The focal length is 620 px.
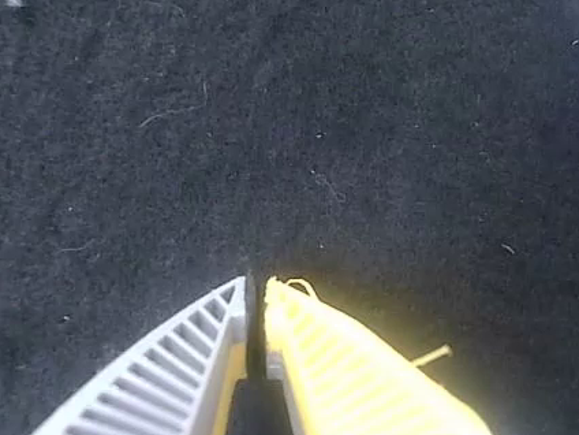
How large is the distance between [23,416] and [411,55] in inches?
4.90

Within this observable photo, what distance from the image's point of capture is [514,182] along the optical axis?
0.496 feet

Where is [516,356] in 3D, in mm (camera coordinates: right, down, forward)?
(53, 33, 146)

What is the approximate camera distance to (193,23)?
0.156 metres

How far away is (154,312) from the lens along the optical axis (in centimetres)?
14.7

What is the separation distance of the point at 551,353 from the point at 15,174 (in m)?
0.133

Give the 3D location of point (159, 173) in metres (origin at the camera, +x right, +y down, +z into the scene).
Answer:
(-0.031, -0.011, 0.151)

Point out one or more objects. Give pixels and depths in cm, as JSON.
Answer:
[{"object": "black bench", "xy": [241, 69], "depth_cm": 15.5}]

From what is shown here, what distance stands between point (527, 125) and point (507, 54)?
0.76 inches

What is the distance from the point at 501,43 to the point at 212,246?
0.295 ft

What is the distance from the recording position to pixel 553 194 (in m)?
0.151

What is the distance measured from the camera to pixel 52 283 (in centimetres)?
14.8

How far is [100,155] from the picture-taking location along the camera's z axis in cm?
15.2

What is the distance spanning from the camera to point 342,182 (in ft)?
0.496

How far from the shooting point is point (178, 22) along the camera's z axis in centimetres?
15.6
